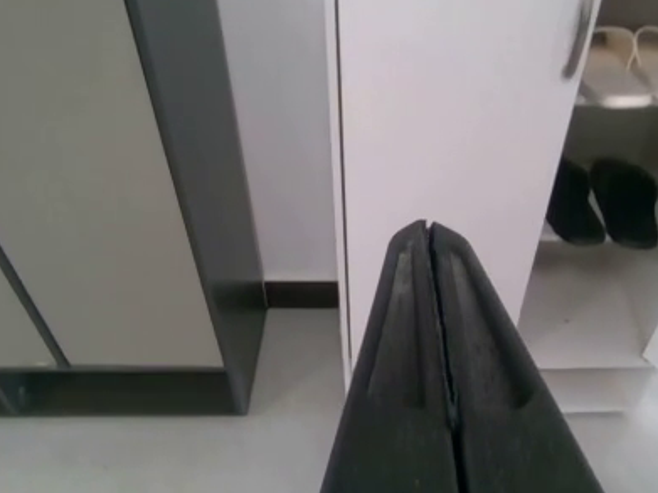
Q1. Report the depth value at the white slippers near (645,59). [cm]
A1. 64.3 centimetres

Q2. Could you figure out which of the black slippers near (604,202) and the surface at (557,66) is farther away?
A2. the black slippers near (604,202)

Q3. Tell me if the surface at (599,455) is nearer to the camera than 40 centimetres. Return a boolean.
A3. false

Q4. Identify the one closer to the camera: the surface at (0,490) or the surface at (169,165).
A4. the surface at (169,165)

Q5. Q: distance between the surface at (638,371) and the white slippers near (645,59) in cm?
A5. 49.2 centimetres

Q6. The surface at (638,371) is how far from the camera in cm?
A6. 85.3 centimetres

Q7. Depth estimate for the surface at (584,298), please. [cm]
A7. 92.7 centimetres

